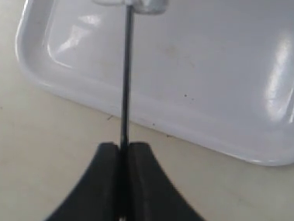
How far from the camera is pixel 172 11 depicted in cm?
23.6

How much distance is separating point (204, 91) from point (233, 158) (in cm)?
4.2

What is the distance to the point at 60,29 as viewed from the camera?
252 mm

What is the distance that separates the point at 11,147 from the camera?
0.863 ft

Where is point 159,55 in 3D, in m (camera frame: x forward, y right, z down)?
(0.239, 0.008, -0.035)

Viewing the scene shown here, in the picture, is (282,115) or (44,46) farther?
(44,46)

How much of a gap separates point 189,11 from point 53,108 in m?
0.109

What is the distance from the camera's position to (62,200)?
257mm

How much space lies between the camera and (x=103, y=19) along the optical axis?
24.5cm

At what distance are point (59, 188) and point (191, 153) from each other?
0.295 ft

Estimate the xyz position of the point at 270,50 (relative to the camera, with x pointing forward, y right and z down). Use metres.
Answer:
(0.226, 0.072, -0.035)

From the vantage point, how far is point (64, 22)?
0.251 metres

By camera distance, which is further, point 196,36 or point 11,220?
point 11,220

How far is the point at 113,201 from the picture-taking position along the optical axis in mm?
87

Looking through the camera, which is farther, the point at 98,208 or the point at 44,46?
the point at 44,46

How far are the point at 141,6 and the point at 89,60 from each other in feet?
0.522

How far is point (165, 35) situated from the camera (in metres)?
0.237
